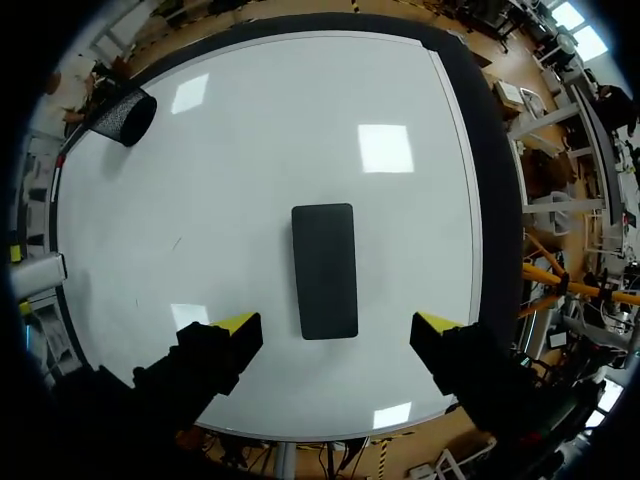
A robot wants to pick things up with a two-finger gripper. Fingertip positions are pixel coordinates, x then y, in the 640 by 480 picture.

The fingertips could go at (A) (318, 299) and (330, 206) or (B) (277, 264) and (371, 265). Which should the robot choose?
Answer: B

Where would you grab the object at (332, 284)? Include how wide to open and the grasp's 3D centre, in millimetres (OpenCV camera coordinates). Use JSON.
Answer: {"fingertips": [[287, 271], [362, 266]], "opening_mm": 68, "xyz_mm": [-6, 26, 187]}

